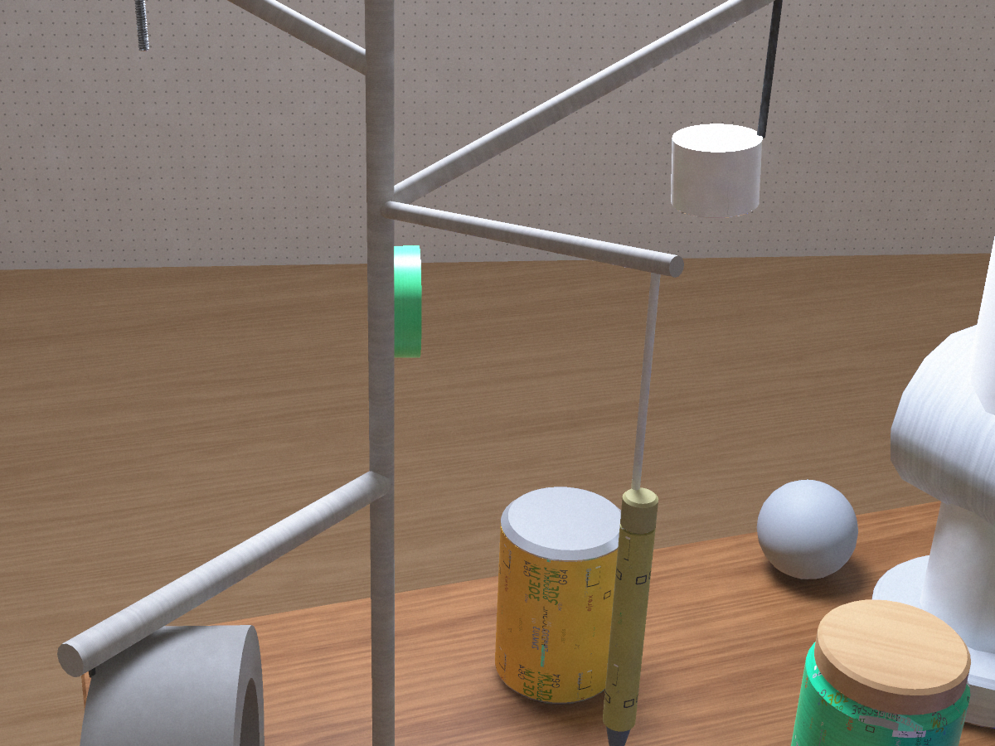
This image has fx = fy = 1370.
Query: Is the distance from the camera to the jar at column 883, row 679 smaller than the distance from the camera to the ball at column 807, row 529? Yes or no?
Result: yes
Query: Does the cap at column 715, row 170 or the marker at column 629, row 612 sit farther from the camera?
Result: the cap
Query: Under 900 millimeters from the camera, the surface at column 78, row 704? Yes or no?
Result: no
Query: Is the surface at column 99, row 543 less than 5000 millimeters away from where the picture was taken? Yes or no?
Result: yes
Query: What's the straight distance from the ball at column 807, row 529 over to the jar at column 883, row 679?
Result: 284 millimeters
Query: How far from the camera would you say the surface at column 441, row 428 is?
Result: 2568 millimeters
